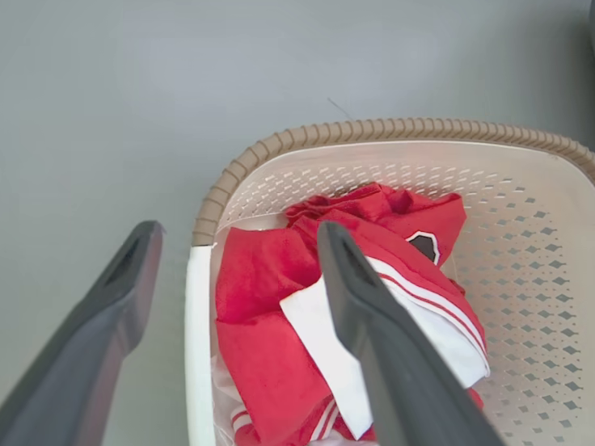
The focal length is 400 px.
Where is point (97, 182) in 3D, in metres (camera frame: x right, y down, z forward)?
(-0.150, -0.031, 0.277)

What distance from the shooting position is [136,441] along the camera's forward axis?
0.266 meters

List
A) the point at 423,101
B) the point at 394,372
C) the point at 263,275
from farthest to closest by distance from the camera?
the point at 423,101, the point at 263,275, the point at 394,372

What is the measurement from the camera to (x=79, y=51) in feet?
0.913

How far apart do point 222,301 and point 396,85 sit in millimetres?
246

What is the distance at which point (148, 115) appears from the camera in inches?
11.55

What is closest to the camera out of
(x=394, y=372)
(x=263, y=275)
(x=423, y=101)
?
(x=394, y=372)

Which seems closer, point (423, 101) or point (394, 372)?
point (394, 372)

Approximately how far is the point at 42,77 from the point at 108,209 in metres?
0.115

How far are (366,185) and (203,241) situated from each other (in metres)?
0.144

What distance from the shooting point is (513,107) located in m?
0.413

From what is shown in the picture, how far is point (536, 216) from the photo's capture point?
0.283 meters

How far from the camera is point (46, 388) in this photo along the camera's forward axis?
5.8cm

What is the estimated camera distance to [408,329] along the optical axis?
0.261 ft

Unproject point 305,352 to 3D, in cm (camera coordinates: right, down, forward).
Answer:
(0.4, 7.4, 23.3)

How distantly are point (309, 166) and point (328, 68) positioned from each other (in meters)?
0.145

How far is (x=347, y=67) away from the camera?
0.344 meters

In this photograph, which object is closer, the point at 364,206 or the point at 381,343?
the point at 381,343

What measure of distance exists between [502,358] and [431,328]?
0.075 meters

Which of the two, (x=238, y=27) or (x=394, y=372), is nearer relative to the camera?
(x=394, y=372)

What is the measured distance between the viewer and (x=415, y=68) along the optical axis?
1.220ft

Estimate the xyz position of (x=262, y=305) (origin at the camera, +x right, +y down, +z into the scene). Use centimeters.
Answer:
(-2.2, 5.0, 24.3)

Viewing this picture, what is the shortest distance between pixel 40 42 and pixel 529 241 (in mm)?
380
